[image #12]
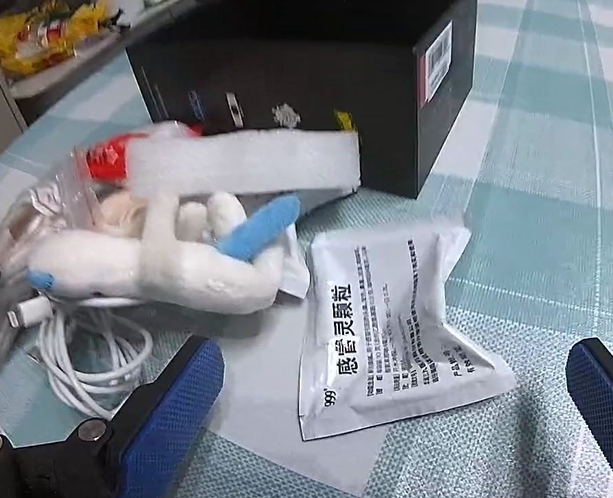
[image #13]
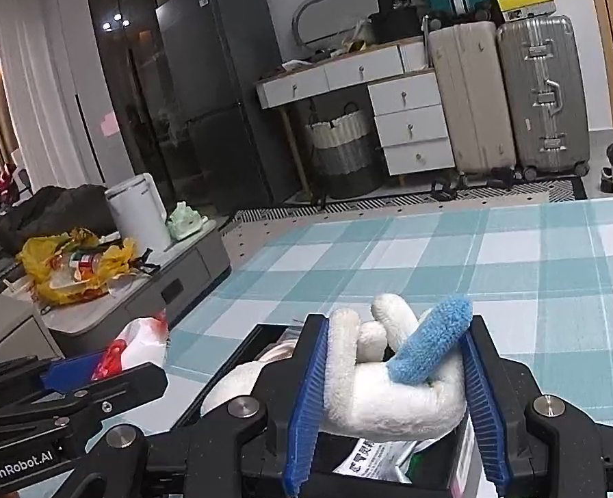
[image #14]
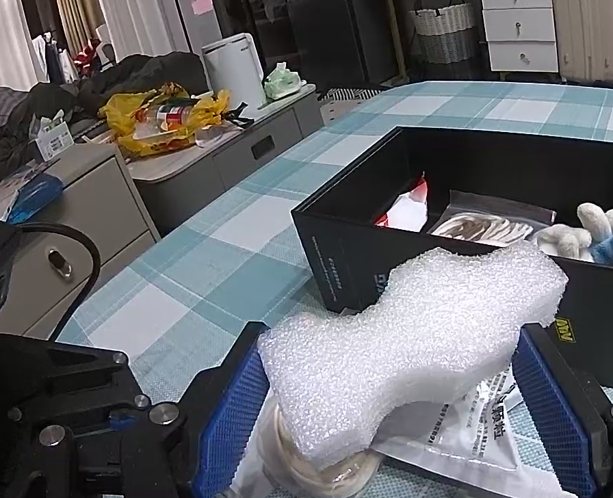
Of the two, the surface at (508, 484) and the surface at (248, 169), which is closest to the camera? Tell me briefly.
The surface at (508, 484), I think.
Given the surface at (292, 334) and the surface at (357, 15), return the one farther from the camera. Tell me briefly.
My answer is the surface at (357, 15).
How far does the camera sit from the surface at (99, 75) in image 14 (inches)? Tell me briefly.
About 69.3 in.
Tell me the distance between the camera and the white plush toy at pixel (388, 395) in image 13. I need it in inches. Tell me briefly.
The depth is 4.1 in.
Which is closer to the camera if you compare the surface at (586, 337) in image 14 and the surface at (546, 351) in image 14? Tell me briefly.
The surface at (546, 351) in image 14 is closer.
